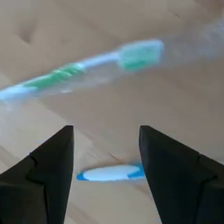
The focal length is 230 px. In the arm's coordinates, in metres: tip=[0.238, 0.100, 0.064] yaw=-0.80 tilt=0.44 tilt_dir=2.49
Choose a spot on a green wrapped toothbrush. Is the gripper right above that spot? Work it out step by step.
Green wrapped toothbrush: pixel (87, 64)
Where the gripper would land: (144, 83)
Gap right in the image ≈ -0.047 m
Gap up in the image ≈ 0.011 m
Image right, in the arm's axes = (cos(yaw), sin(yaw)) = (cos(-0.80), sin(-0.80)) = (0.697, -0.717)
Image up, in the arm's axes = (-sin(yaw), cos(yaw)) = (0.717, 0.697)
Move = gap right × image right + gap up × image up = -0.047 × (0.697, -0.717) + 0.011 × (0.717, 0.697) = (-0.025, 0.041) m
New position = tip + move = (0.238, 0.100) + (-0.025, 0.041) = (0.213, 0.141) m
Distance to move = √((-0.025)² + 0.041²) = 0.048 m
Lined up (within 0.02 m)? 0.048 ≥ 0.02, so no
